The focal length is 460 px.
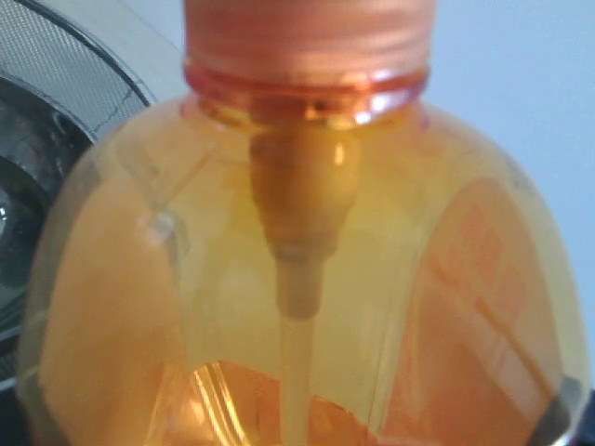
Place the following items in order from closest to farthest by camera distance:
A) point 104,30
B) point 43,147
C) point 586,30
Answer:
1. point 43,147
2. point 586,30
3. point 104,30

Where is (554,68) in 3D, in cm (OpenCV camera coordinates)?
(19.3, -10.1, 34.6)

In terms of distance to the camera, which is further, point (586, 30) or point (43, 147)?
point (586, 30)

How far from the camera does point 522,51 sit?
0.347 meters

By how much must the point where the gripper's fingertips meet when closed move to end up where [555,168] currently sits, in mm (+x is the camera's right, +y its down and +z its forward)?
(216, -60, 264)

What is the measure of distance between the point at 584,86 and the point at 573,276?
176mm

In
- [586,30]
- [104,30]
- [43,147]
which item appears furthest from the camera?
[104,30]

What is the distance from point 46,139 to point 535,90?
33.8 cm

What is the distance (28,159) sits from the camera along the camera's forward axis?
0.209 meters

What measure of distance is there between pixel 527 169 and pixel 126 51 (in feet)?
1.171

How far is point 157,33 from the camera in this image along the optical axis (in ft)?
1.452

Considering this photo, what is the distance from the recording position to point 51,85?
234mm

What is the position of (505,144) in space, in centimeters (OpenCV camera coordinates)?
(17.5, -4.9, 38.8)

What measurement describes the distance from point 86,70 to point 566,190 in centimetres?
37.3

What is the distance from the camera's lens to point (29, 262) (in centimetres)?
19.0

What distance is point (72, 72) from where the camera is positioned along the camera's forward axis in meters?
0.236

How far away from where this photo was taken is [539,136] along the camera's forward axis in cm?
37.5

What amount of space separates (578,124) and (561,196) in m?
0.065

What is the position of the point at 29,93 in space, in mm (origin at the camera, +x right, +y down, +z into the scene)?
(-115, -47, 200)

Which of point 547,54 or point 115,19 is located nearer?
point 547,54

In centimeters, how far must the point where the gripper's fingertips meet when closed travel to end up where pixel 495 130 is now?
32.5

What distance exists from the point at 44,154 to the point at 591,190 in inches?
15.72

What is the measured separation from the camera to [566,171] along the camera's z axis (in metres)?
0.383

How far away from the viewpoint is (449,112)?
388mm

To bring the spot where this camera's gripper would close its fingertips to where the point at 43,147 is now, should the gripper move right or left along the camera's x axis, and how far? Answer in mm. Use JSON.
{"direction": "left", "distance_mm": 114}
